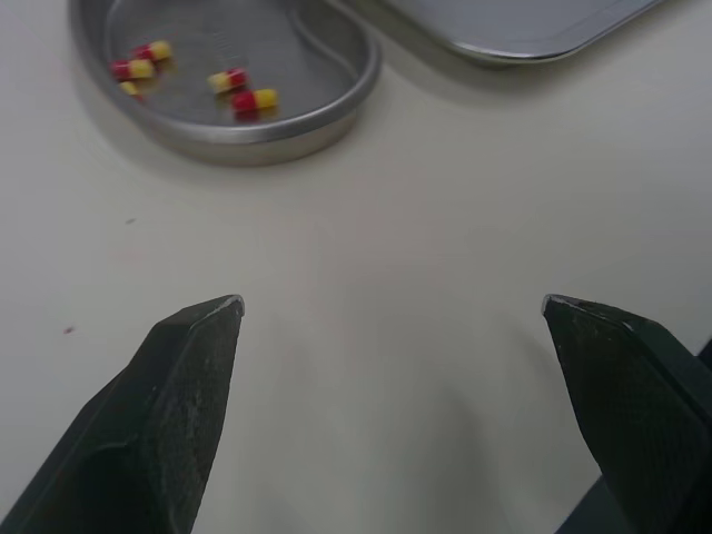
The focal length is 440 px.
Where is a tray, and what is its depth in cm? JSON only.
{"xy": [303, 49], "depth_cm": 19.2}
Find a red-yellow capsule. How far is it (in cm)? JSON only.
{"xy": [248, 100], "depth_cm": 17.1}
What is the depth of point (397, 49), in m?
0.20
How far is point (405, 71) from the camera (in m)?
0.19
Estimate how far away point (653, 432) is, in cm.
6.6
